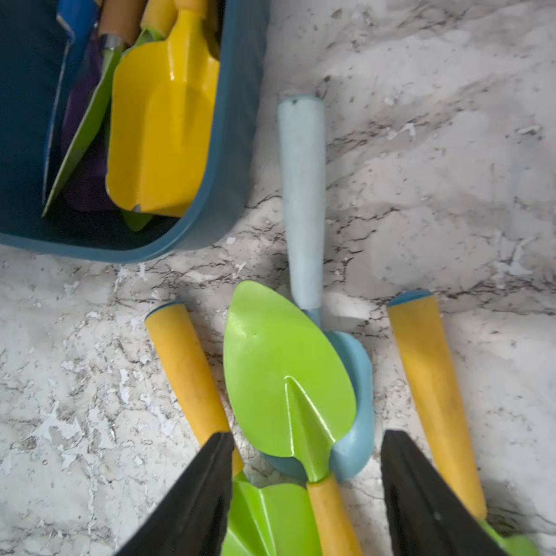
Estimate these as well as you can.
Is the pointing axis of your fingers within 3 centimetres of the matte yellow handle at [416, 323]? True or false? false
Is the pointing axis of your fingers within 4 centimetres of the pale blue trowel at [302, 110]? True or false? false
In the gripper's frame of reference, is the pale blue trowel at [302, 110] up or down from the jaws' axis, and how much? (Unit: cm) up 8.7 centimetres
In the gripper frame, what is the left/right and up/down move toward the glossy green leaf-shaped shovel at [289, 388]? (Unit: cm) left 0.7 centimetres; down 5.0 centimetres
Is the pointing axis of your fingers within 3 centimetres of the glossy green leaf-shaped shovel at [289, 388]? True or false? false
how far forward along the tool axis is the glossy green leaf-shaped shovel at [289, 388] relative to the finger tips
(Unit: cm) 7.4 centimetres
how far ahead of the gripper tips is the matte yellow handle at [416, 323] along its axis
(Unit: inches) 2.7 inches
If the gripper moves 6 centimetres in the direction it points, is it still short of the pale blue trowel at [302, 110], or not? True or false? true
